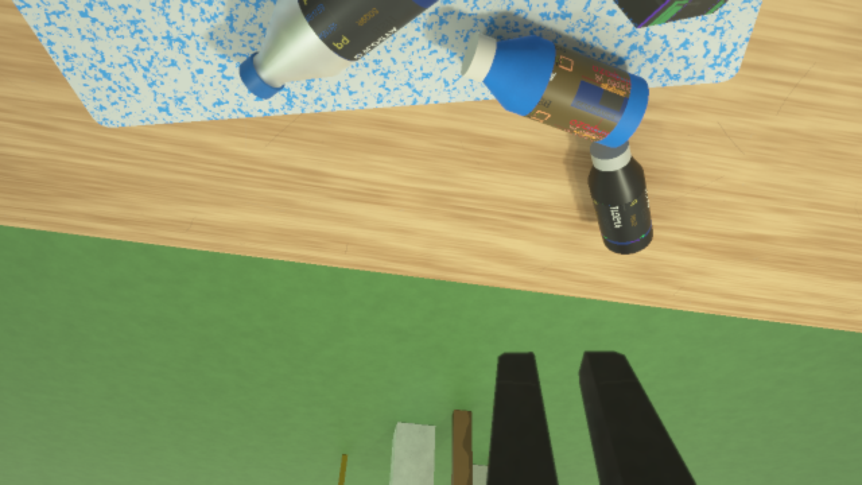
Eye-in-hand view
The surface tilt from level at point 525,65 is 50 degrees.
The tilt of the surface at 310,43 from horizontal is 10 degrees.
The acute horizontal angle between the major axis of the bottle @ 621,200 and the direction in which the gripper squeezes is 69 degrees.
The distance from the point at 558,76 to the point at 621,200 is 135 mm.
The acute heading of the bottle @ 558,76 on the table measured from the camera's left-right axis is 21 degrees.
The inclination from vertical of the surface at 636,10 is 52 degrees.
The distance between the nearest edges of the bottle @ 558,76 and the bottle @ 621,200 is 13 mm.
